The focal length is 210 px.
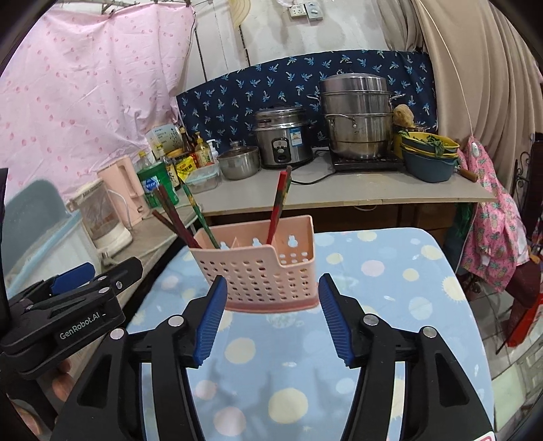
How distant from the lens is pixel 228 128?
3.594ft

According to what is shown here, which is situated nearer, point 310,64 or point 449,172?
point 449,172

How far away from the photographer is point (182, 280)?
45.3 cm

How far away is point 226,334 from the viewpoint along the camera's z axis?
316 mm

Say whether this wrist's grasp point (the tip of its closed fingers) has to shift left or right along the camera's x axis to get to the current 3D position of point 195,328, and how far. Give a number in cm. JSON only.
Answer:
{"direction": "left", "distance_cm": 3.3}

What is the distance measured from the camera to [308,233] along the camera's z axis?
1.038ft

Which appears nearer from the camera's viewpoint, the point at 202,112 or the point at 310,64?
the point at 310,64

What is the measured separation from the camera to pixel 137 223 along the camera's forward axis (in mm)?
650

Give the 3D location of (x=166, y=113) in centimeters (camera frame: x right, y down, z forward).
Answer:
(-60.8, -65.2, 96.1)

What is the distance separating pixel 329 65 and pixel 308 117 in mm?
308

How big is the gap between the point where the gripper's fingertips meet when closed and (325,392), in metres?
0.206

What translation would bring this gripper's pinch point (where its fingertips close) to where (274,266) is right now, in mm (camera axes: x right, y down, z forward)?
(1, 16, 157)

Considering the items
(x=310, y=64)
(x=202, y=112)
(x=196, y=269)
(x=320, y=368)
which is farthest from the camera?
(x=202, y=112)

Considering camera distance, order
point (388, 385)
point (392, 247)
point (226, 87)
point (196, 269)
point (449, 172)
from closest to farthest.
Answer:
point (388, 385), point (392, 247), point (196, 269), point (449, 172), point (226, 87)

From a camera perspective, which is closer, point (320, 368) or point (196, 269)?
point (320, 368)

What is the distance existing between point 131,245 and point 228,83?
36.42 inches

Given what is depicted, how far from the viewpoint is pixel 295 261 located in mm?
353

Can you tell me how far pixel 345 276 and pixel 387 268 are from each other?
0.283 feet

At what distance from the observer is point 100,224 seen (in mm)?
545

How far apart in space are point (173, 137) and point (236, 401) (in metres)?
1.232

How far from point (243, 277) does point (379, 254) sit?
282 mm

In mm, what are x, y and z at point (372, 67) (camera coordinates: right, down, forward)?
(492, -792, 724)

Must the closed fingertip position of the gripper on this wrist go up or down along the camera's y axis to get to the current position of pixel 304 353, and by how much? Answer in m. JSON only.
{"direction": "down", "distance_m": 0.146}

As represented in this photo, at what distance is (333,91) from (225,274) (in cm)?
67.3

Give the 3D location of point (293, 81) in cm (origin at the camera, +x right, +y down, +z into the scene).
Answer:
(9.9, -72.5, 85.6)

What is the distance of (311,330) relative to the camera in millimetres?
296

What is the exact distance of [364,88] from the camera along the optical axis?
1.740 feet
